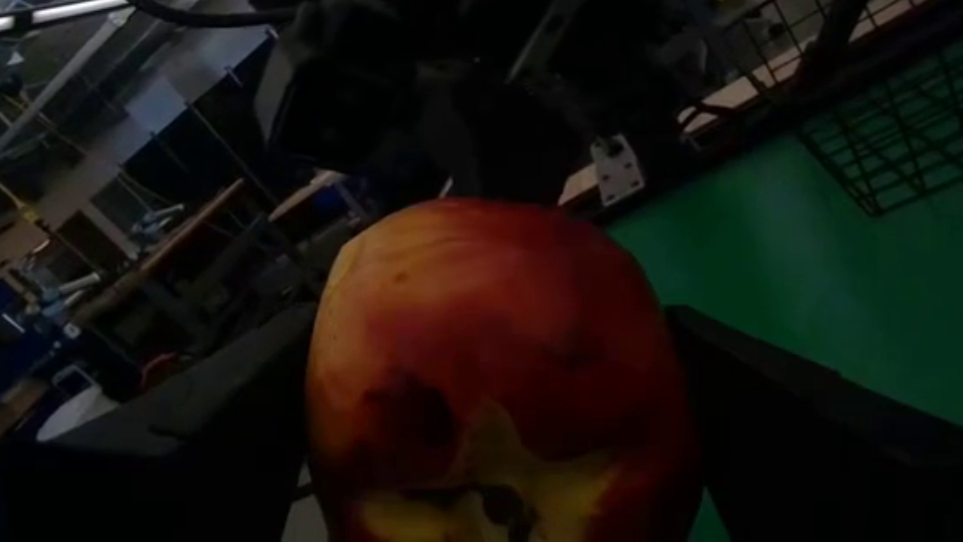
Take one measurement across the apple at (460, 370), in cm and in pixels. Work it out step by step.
Actual span ≈ 5.5 cm
Edges: (308, 370), (678, 370)
Span in the image = 678 - 308 = 370 px
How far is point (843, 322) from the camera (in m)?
0.349
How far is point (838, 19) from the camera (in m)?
0.519
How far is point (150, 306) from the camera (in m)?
3.595
